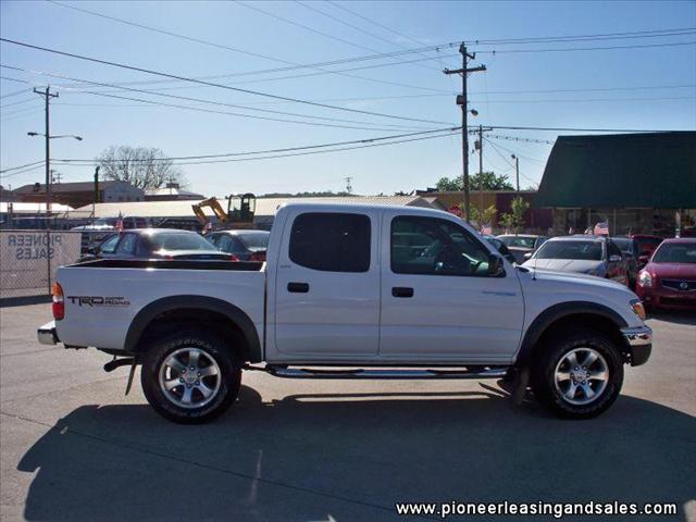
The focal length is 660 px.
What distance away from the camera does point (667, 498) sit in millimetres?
4160

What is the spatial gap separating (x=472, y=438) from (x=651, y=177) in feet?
105

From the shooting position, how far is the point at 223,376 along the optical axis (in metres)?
5.64

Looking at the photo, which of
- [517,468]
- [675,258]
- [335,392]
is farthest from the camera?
[675,258]

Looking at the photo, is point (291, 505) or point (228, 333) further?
point (228, 333)

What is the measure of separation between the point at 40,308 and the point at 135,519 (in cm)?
1127

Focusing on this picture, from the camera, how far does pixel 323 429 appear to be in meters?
5.63

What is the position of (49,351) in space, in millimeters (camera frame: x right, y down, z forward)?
(-3993, 1215, 8844)

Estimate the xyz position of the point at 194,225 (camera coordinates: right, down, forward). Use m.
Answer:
(-8.35, -1.92, 35.88)

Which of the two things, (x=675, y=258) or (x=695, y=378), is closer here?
(x=695, y=378)

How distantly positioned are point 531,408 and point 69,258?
13.8 metres

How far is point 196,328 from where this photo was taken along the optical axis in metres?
5.73

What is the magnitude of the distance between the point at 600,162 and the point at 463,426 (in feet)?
106

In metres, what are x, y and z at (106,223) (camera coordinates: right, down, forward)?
(-15.81, -2.45, 43.19)

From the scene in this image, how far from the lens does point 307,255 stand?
5.74 metres

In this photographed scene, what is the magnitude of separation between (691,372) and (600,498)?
4432 mm

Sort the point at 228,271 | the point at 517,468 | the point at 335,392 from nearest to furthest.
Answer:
1. the point at 517,468
2. the point at 228,271
3. the point at 335,392

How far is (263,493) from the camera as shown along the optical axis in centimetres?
428

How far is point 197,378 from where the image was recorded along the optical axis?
5.67 m

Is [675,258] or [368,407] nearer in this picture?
[368,407]

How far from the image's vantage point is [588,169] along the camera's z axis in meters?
34.6

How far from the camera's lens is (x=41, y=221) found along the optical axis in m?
43.3

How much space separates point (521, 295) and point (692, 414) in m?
1.96
